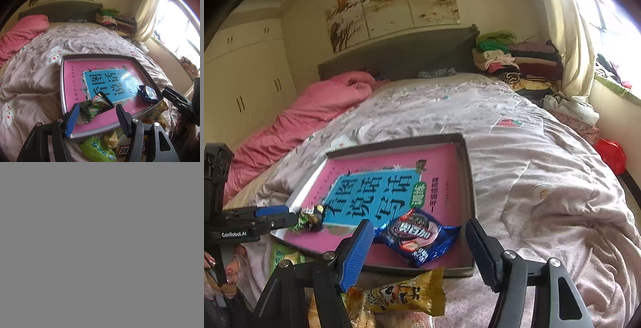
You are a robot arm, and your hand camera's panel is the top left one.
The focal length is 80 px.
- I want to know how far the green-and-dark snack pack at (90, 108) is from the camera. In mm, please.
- Around 136 millimeters
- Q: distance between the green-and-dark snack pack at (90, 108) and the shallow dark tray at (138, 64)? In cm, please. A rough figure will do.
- Around 28 centimeters
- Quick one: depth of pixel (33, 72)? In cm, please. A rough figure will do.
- Around 16 centimeters
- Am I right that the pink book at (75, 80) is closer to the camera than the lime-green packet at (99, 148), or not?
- No
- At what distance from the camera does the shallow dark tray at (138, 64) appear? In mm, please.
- Around 298 millimeters
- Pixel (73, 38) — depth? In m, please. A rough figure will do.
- Around 0.40 meters
